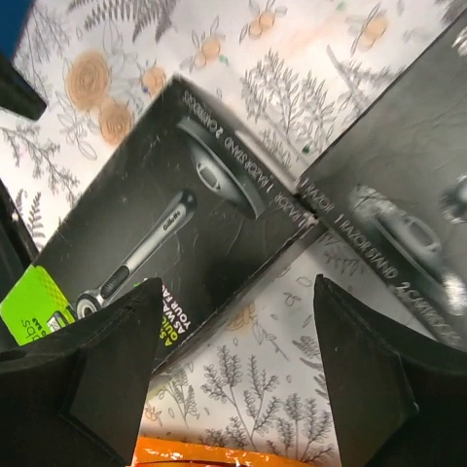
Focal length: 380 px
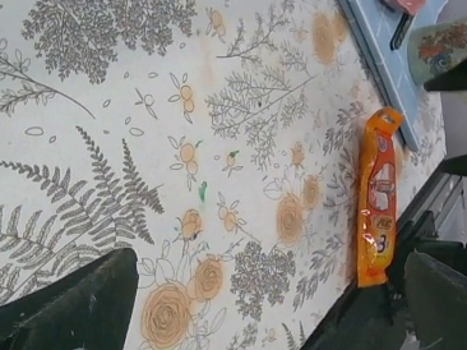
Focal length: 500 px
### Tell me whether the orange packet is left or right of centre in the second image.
Right

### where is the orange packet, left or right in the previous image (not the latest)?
Left

